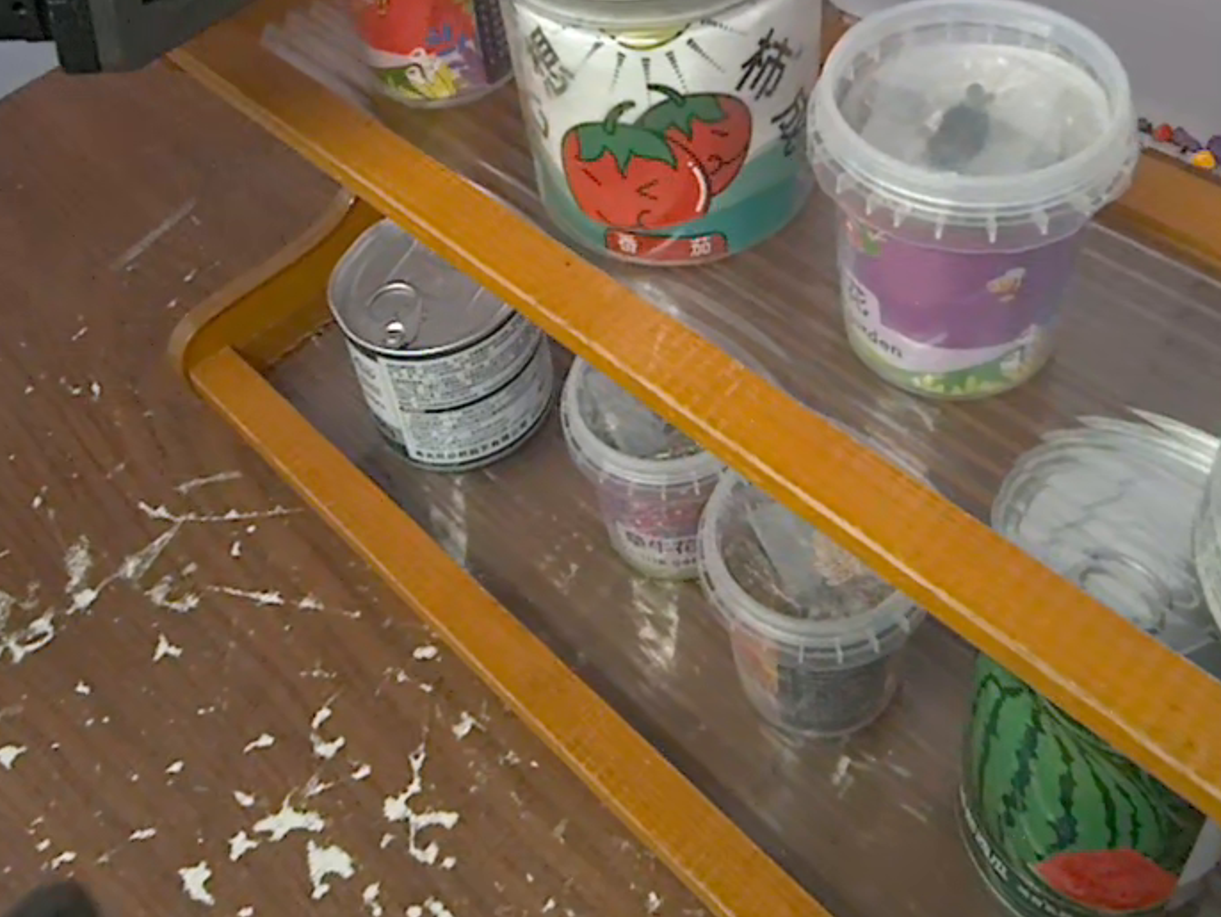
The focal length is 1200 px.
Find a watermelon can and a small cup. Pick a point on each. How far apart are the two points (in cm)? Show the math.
Watermelon can: at (1097, 850), depth ≈ 28.8 cm
Small cup: at (812, 611), depth ≈ 33.5 cm
Offset in the image plane ≈ 7.6 cm
Depth offset = 33.5 - 28.8 = 4.7 cm
Distance = √(offset in the image plane² + depth offset²) = √(7.6² + 4.7²) = 8.9 cm
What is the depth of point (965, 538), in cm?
25.5
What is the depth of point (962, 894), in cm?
35.3
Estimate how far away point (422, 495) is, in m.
0.467
